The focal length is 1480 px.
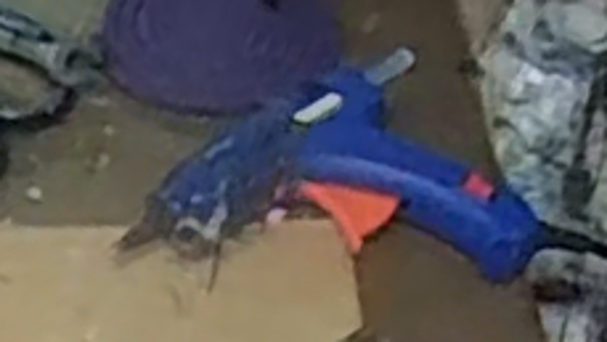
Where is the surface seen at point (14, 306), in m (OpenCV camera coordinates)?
(-0.099, 0.046, 0.501)

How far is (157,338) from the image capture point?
498mm

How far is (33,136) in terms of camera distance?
21.86 inches

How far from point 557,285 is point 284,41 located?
6.08 inches

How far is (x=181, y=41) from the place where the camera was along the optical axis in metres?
0.589

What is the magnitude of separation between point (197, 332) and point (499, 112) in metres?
0.176

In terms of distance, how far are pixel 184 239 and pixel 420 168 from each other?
9.0 centimetres

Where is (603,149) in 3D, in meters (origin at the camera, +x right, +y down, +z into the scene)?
(0.115, -0.008, 0.577)

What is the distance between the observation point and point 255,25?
1.956ft

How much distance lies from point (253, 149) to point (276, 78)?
54 mm

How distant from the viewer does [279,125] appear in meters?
0.536

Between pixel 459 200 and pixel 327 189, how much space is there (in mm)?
47

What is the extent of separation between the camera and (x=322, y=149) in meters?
0.538

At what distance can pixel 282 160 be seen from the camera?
1.751 feet

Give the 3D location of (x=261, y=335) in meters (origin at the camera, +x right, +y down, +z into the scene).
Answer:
(-0.015, 0.057, 0.510)

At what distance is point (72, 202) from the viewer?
1.761 ft

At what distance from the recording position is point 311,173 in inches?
21.05
